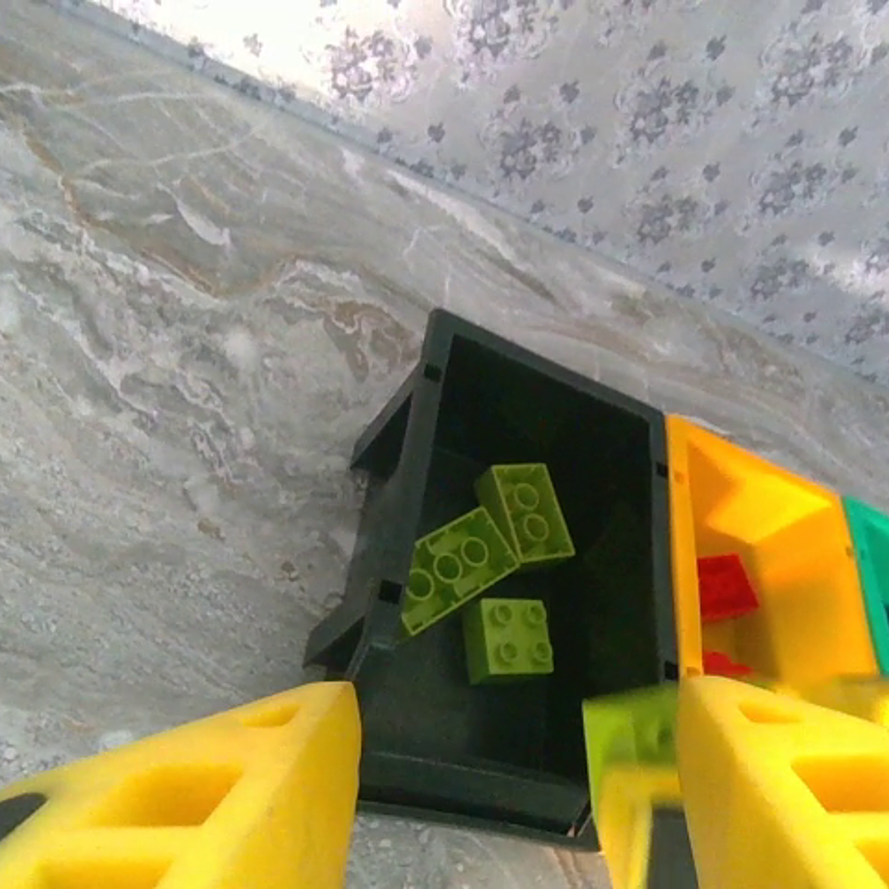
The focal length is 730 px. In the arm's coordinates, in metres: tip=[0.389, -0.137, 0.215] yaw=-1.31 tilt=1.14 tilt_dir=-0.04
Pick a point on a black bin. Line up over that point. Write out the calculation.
Black bin: at (480, 380)
Spot straight below the gripper: (191, 852)
Offset right in the picture ≈ 0.065 m
Offset up in the picture ≈ 0.179 m
Picture right, in the arm's axes = (cos(yaw), sin(yaw)) = (cos(-1.31), sin(-1.31)) = (0.258, -0.966)
Picture up, in the arm's axes = (-sin(yaw), cos(yaw)) = (0.966, 0.258)
Move = offset right × picture right + offset up × picture up = 0.065 × (0.258, -0.966) + 0.179 × (0.966, 0.258) = (0.190, -0.017) m
Goal = tip + move = (0.389, -0.137) + (0.190, -0.017) = (0.579, -0.154) m
Length of the move = √(0.190² + (-0.017)²) = 0.191 m
Lined up to begin with (within 0.02 m)? 0.191 ≥ 0.02, so no
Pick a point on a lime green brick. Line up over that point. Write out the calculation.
Lime green brick: at (508, 647)
Spot straight below the gripper: (191, 852)
Offset right in the picture ≈ 0.104 m
Offset up in the picture ≈ 0.081 m
Picture right, in the arm's axes = (cos(yaw), sin(yaw)) = (cos(-1.31), sin(-1.31)) = (0.258, -0.966)
Picture up, in the arm's axes = (-sin(yaw), cos(yaw)) = (0.966, 0.258)
Move = offset right × picture right + offset up × picture up = 0.104 × (0.258, -0.966) + 0.081 × (0.966, 0.258) = (0.105, -0.080) m
Goal = tip + move = (0.389, -0.137) + (0.105, -0.080) = (0.494, -0.217) m
Length of the move = √(0.105² + (-0.080)²) = 0.132 m
Lined up to begin with (within 0.02 m)? 0.132 ≥ 0.02, so no
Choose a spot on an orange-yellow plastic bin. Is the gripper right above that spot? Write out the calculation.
Orange-yellow plastic bin: at (739, 504)
Spot straight below the gripper: (191, 852)
Offset right in the picture ≈ 0.225 m
Offset up in the picture ≈ 0.168 m
Picture right, in the arm's axes = (cos(yaw), sin(yaw)) = (cos(-1.31), sin(-1.31)) = (0.258, -0.966)
Picture up, in the arm's axes = (-sin(yaw), cos(yaw)) = (0.966, 0.258)
Move = offset right × picture right + offset up × picture up = 0.225 × (0.258, -0.966) + 0.168 × (0.966, 0.258) = (0.220, -0.174) m
Goal = tip + move = (0.389, -0.137) + (0.220, -0.174) = (0.609, -0.311) m
Length of the move = √(0.220² + (-0.174)²) = 0.280 m
Lined up (within 0.02 m)? 0.280 ≥ 0.02, so no
